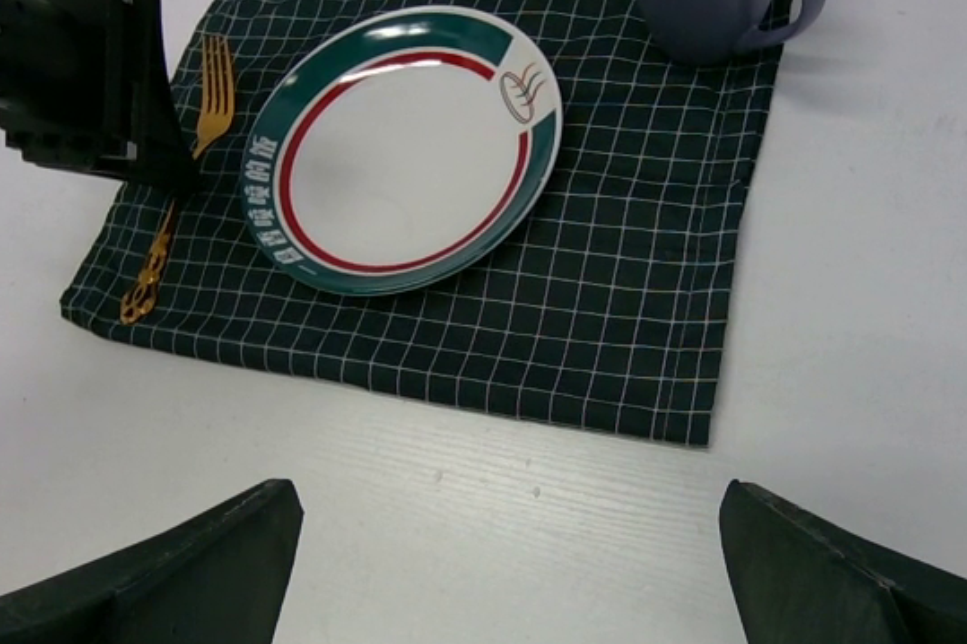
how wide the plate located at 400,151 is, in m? ~0.198 metres
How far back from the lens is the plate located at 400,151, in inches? ~16.9 inches
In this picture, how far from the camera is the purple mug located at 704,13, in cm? ~36.2 centimetres
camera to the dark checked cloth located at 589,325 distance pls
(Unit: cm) ~37.2 centimetres
